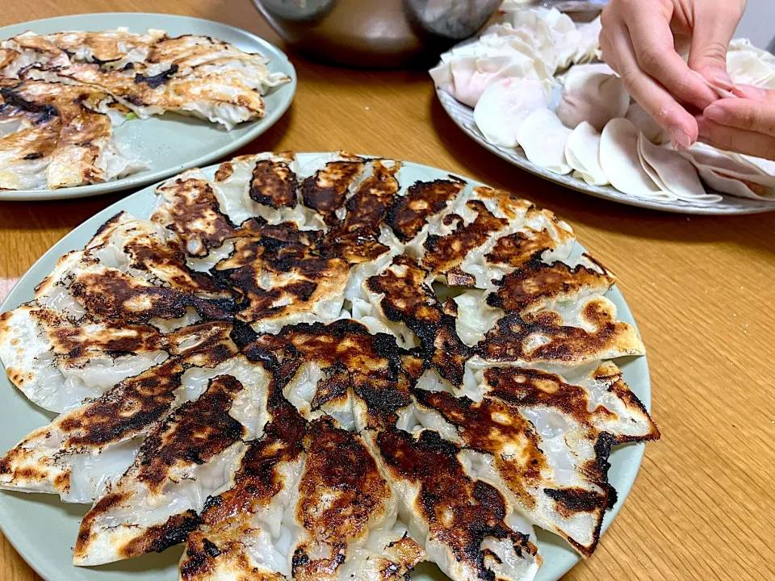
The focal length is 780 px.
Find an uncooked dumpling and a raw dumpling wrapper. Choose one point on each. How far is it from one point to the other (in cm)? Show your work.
Uncooked dumpling: pixel (479, 74), depth ≈ 67.5 cm
Raw dumpling wrapper: pixel (626, 162), depth ≈ 60.3 cm
Gap in the image plane ≈ 13.8 cm
Depth gap = 67.5 − 60.3 = 7.2 cm
Straight-line distance = √(gap in the image plane² + depth gap²) = √(13.8² + 7.2²) = 15.6 cm
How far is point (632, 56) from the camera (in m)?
0.60
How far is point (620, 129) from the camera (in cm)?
61.8
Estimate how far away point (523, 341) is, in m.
0.47
